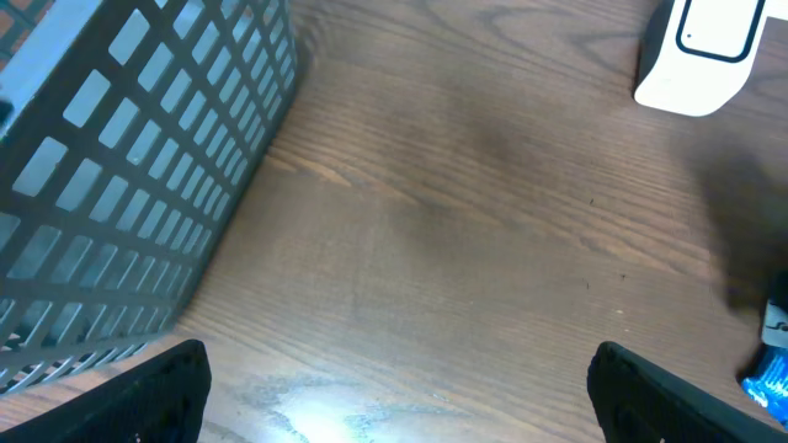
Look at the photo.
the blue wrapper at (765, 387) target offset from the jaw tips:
right: 331 mm, down: 218 mm, forward: 185 mm
